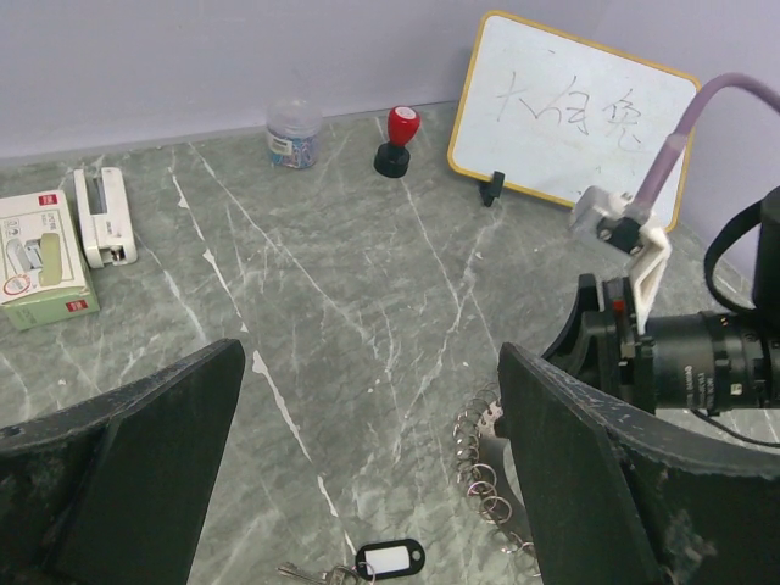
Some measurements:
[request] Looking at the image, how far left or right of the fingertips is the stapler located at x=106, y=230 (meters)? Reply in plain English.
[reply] Laterally, the stapler located at x=106, y=230 lies away from the gripper tips by 0.237 m left.
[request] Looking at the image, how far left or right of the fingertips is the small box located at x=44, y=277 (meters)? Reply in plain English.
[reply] Laterally, the small box located at x=44, y=277 lies away from the gripper tips by 0.253 m left.
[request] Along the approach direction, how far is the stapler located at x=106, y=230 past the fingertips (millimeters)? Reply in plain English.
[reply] Along the tool axis, the stapler located at x=106, y=230 sits beyond the tool tip by 208 mm.
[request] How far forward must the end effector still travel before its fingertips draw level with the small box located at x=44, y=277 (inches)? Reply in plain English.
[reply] The approach depth from the fingertips to the small box located at x=44, y=277 is about 5.8 in.
